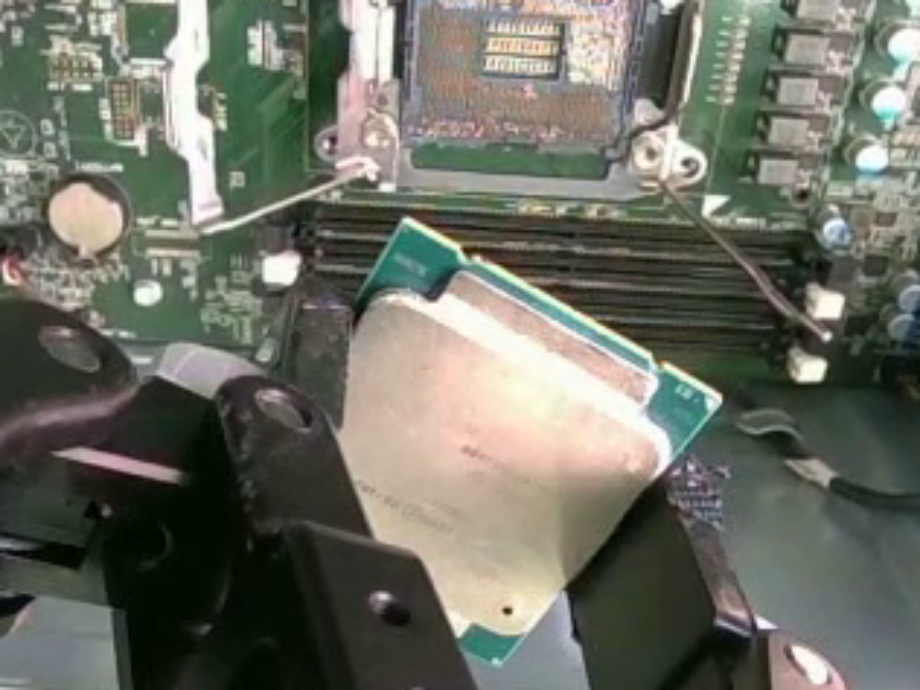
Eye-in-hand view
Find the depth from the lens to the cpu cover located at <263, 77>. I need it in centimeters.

About 29.4 centimeters

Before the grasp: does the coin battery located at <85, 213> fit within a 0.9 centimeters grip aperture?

No

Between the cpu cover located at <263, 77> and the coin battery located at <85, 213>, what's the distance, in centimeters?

About 6.1 centimeters

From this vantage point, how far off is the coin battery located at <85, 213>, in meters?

About 0.311 meters

